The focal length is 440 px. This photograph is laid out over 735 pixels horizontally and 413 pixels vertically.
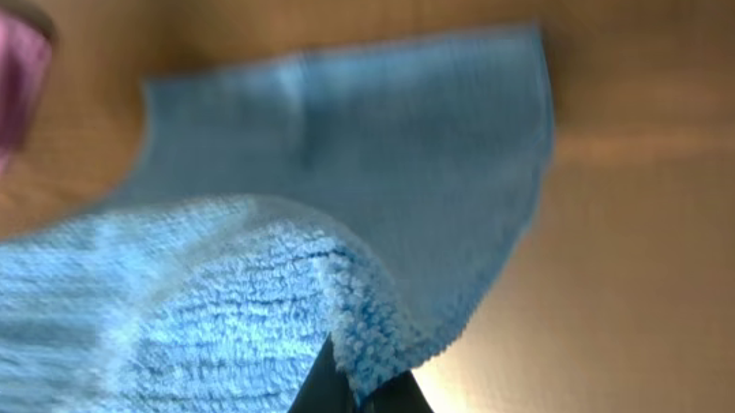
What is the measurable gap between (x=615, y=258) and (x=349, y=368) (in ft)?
0.697

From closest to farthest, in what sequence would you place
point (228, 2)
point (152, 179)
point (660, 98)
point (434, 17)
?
point (660, 98)
point (434, 17)
point (228, 2)
point (152, 179)

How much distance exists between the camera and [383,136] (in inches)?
11.22

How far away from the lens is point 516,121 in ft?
0.830

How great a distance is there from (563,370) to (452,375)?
0.209 feet

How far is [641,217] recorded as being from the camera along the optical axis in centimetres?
23.3

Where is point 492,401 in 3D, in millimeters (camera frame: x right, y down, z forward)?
(74, 116, 267)

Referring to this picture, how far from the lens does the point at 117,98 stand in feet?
1.197

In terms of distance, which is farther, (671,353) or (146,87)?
(146,87)

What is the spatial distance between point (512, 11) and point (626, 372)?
8.15 inches

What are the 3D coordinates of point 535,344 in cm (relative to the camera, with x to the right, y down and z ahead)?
(9.6, 7.8, 25.6)

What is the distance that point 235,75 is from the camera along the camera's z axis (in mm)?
320

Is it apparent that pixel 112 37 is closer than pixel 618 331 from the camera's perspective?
No

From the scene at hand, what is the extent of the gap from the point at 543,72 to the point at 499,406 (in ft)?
0.637

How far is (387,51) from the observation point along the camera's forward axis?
10.94 inches

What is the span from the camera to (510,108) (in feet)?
0.833

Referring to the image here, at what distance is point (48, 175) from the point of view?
404 millimetres

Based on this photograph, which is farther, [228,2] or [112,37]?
[112,37]

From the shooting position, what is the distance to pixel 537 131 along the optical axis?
249mm

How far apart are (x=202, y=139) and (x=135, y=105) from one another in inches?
2.98

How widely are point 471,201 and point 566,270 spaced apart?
0.211 feet

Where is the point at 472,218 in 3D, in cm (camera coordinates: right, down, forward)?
(6.2, 0.7, 26.3)

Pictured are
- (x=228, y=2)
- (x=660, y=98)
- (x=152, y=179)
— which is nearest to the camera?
(x=660, y=98)
